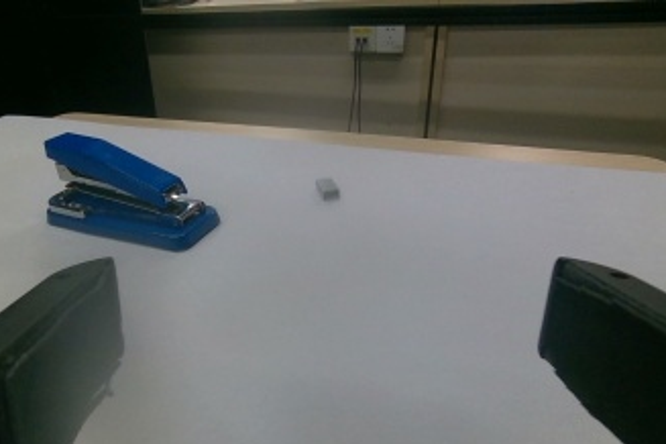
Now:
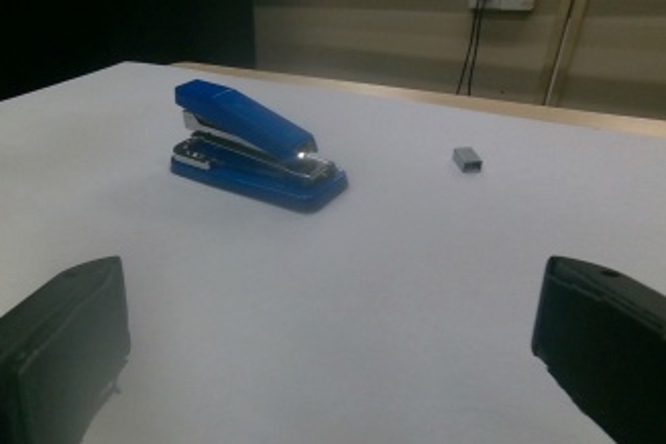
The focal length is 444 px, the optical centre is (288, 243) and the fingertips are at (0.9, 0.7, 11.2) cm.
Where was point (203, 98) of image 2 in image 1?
[74, 151]
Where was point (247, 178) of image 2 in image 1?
[121, 223]
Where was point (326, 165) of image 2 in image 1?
[197, 205]
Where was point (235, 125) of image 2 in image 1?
[105, 174]
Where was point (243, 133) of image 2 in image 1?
[114, 181]
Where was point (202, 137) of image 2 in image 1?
[77, 187]
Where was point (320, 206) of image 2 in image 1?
[193, 243]
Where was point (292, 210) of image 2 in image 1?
[165, 250]
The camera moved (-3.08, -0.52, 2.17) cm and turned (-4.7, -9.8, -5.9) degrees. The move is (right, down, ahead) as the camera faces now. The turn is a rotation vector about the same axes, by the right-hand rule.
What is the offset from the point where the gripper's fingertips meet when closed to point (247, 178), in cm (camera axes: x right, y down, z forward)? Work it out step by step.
In image 1: (121, 223)
Lens distortion: small
With the camera's turn undone = (121, 223) rotated by (4.7, 9.8, 5.9) degrees = (207, 175)
Disparity in x = 207 − 247 = -40 px
Pixels from centre = 207 − 288 = -81 px
Depth = (focal length × move right − pixels from centre × move ahead) ÷ disparity = (444 × (-3.08) − (-81) × 2.17) ÷ (-40) = (-1367.52 − (-175.77)) ÷ (-40) = -1191.75 ÷ (-40) = 29.8 cm
Right of the camera = (x − centre x) × depth ÷ focal length = (247 − 288) × 29.8 ÷ 444 = -2.8 cm
Down from the camera = (y − centre y) × depth ÷ focal length = (178 − 243) × 29.8 ÷ 444 = -4.4 cm
From the fingertips = (right, down, depth) − fingertips = (-2.8, -4.4, 29.8) − (0.9, 0.7, 11.2) = (-3.7, -5.1, 18.6) cm
Between the fingers? no
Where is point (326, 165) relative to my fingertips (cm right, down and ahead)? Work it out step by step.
In image 1: (197, 205)
Lens distortion: small
With the camera's turn undone = (197, 205) rotated by (4.7, 9.8, 5.9) degrees = (280, 164)
Disparity in x = 280 − 326 = -46 px
Pixels from centre = 280 − 288 = -8 px
Depth = (focal length × move right − pixels from centre × move ahead) ÷ disparity = (444 × (-3.08) − (-8) × 2.17) ÷ (-46) = (-1367.52 − (-17.36)) ÷ (-46) = -1350.16 ÷ (-46) = 29.4 cm
Right of the camera = (x − centre x) × depth ÷ focal length = (326 − 288) × 29.4 ÷ 444 = 2.5 cm
Down from the camera = (y − centre y) × depth ÷ focal length = (165 − 243) × 29.4 ÷ 444 = -5.2 cm
From the fingertips = (right, down, depth) − fingertips = (2.5, -5.2, 29.4) − (0.9, 0.7, 11.2) = (1.6, -5.9, 18.2) cm
Between the fingers? no
